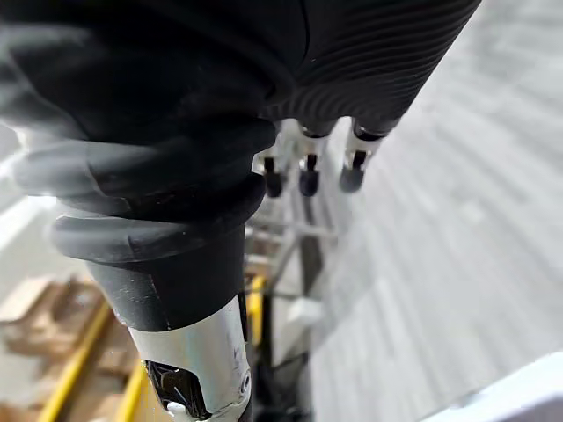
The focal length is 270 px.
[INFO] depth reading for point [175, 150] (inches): 2.0
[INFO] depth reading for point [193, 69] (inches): 1.8
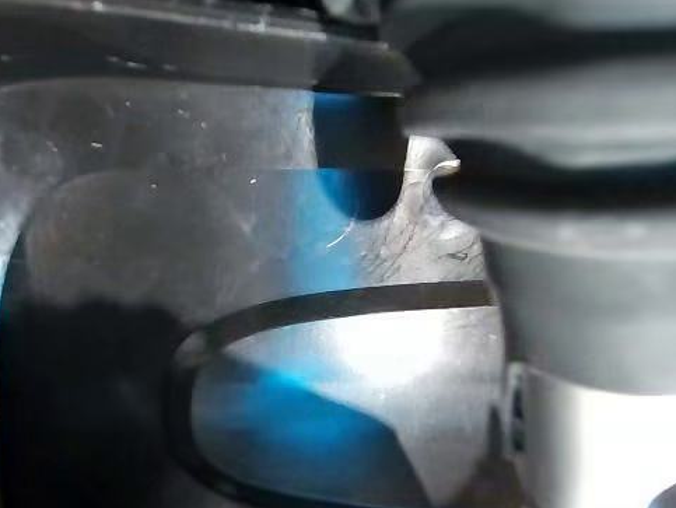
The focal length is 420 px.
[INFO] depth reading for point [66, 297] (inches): 5.2
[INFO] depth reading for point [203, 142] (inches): 4.7
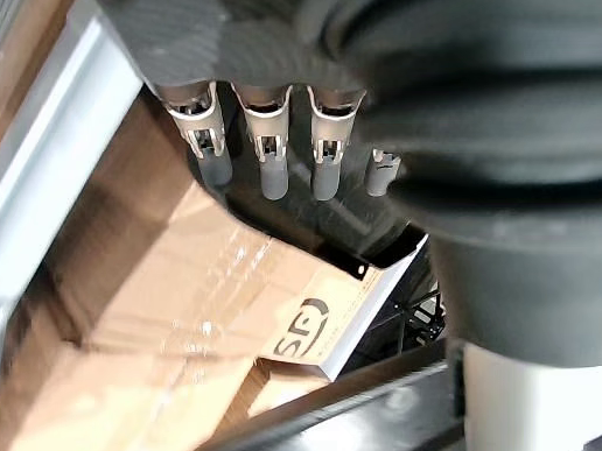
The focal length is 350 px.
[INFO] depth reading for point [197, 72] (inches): 3.5
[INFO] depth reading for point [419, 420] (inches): 4.5
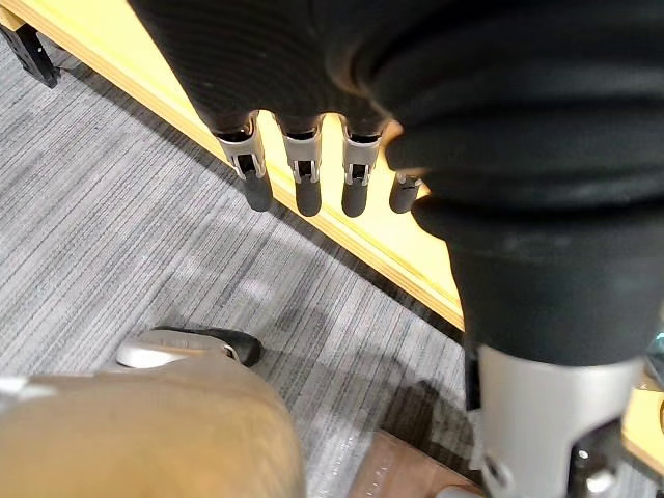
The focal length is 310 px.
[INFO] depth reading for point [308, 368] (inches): 22.0
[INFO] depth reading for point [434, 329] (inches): 26.2
